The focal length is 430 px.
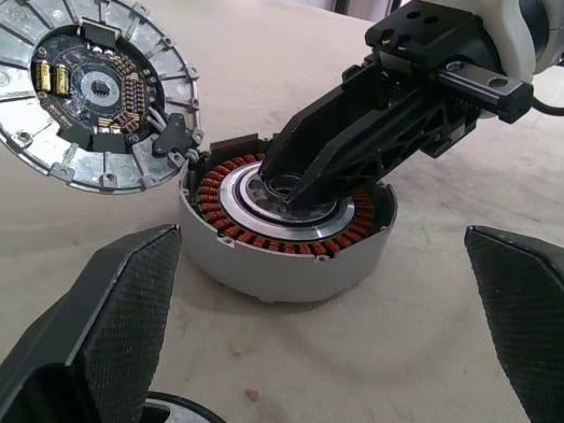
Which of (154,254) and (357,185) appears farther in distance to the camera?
(357,185)

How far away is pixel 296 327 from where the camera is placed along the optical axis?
15.0 cm

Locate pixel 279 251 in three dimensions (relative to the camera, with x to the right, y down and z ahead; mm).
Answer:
(-1, 14, 150)

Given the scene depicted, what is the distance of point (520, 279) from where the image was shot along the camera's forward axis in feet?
0.26

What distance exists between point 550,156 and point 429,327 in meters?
0.22

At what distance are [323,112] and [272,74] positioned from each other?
0.19 m

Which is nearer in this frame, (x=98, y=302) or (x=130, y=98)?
(x=98, y=302)

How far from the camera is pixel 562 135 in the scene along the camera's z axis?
339mm

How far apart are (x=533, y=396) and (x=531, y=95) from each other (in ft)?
0.34

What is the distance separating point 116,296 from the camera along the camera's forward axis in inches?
2.61

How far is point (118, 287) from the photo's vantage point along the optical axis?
0.07m

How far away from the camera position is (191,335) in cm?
14.2

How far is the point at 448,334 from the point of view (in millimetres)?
155

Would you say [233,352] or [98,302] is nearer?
[98,302]

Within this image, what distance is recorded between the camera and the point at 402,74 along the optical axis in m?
0.17

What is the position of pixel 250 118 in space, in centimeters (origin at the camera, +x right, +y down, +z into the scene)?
(-2.1, -6.1, 28.1)

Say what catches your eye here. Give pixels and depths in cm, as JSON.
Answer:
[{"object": "lid", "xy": [85, 82], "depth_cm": 15.5}]

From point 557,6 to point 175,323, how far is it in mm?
195
